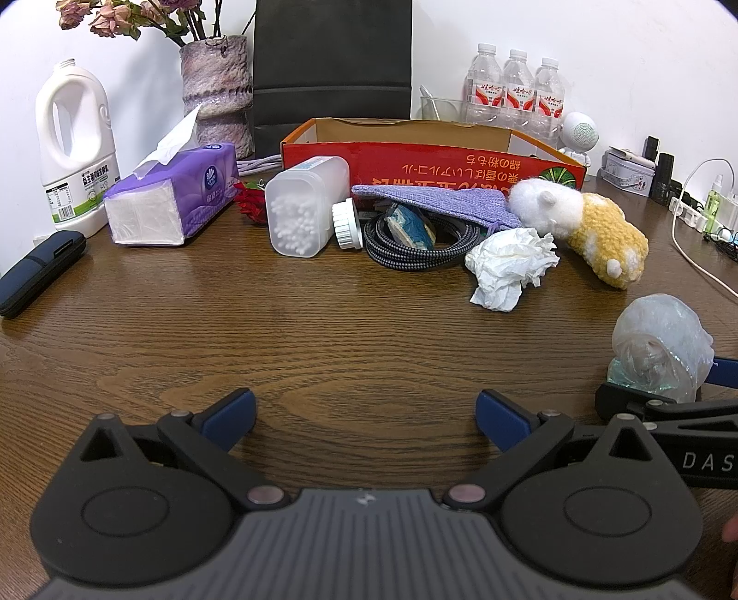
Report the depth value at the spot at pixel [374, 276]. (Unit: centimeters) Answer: 24.6 cm
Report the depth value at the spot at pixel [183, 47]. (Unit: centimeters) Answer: 39.9 cm
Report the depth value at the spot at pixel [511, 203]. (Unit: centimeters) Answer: 27.2 cm
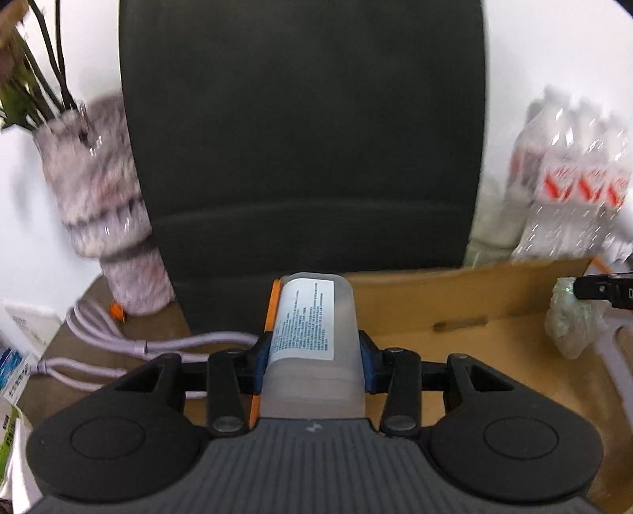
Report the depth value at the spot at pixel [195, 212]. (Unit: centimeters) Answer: 20.8 cm
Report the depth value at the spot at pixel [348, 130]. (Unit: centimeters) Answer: 17.5 cm
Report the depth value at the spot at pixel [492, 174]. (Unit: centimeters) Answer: 29.1 cm
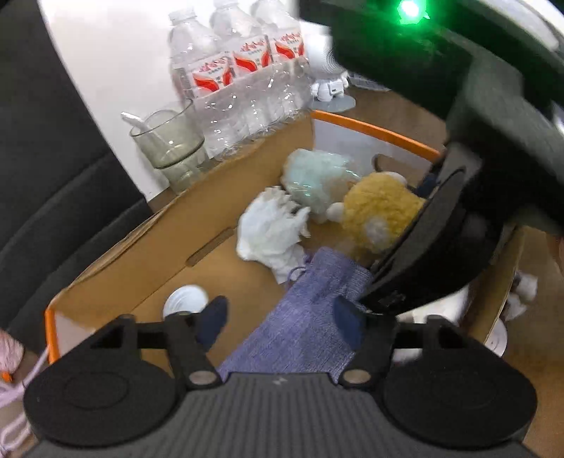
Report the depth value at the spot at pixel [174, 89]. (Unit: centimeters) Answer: 29.5 cm
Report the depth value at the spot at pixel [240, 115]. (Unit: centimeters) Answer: 33.6 cm
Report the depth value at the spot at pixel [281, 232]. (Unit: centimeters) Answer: 20.9 cm
